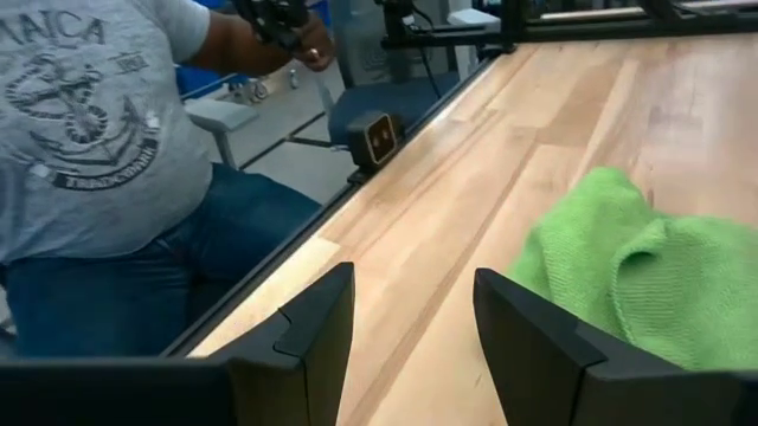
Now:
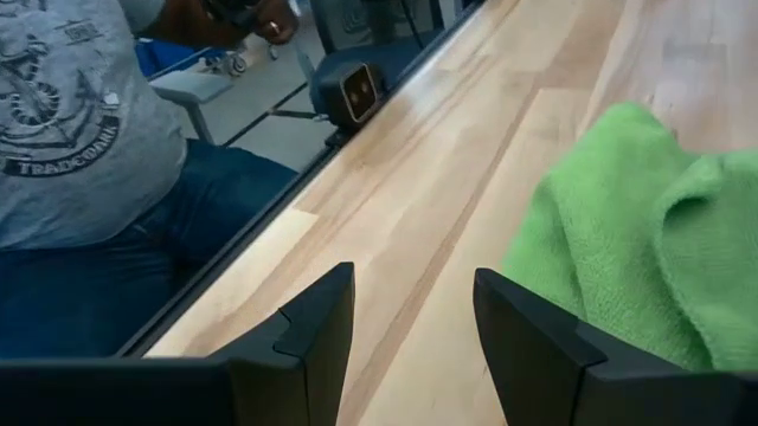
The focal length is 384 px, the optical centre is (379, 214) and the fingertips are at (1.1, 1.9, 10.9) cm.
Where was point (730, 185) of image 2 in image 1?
[674, 244]
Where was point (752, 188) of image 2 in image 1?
[692, 248]
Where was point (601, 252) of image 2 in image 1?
[574, 291]
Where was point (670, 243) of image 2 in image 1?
[624, 286]
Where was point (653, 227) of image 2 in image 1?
[611, 273]
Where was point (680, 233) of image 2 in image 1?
[632, 279]
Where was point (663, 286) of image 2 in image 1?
[617, 321]
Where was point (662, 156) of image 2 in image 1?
[632, 215]
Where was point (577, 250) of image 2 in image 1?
[555, 287]
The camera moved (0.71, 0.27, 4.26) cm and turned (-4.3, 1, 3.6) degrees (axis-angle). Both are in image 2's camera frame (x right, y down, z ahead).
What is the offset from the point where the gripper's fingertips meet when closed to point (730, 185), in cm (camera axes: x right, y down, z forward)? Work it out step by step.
In image 1: (674, 244)
Lens distortion: small
With the camera's turn undone = (674, 244) rotated by (4.3, -1, -3.6) degrees = (664, 197)
Parallax in x = 664 - 730 = -66 px
Pixels from centre = 664 - 379 = 285 px
Depth = (focal length * move right - pixels from centre * move ahead) / parallax = (384 * 0.71 - 285 * 4.26) / (-66) = (272.64 - 1214.1) / (-66) = -941.46 / (-66) = 14.3 cm
Right of the camera ≈ 13.3 cm
Down from the camera ≈ -1.1 cm
Offset = (right, down, depth) - fingertips = (13.3, -1.1, 14.3) - (1.1, 1.9, 10.9) = (12.2, -3.0, 3.4) cm
If I closed now, would that point be between the fingertips? no
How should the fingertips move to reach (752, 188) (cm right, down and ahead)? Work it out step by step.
In image 1: (692, 248)
Lens distortion: small
With the camera's turn undone = (692, 248) rotated by (4.3, -1, -3.6) degrees = (681, 200)
Parallax in x = 681 - 752 = -71 px
Pixels from centre = 681 - 379 = 302 px
Depth = (focal length * move right - pixels from centre * move ahead) / parallax = (384 * 0.71 - 302 * 4.26) / (-71) = (272.64 - 1286.52) / (-71) = -1013.88 / (-71) = 14.3 cm
Right of the camera ≈ 14.1 cm
Down from the camera ≈ -1.0 cm
Offset = (right, down, depth) - fingertips = (14.1, -1.0, 14.3) - (1.1, 1.9, 10.9) = (13.0, -2.9, 3.4) cm
If I closed now, would that point be between the fingertips? no
